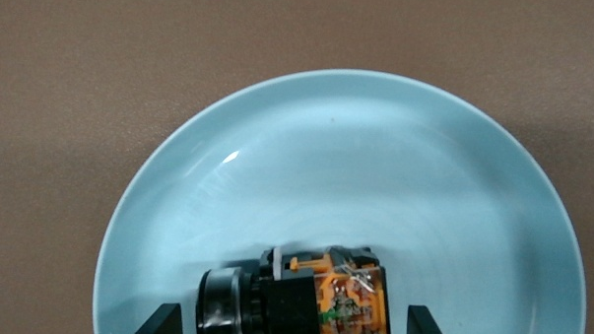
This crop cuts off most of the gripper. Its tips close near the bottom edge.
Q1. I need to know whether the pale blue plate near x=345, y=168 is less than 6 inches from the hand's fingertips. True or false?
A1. True.

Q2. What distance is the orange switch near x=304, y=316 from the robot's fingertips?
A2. 37 millimeters.

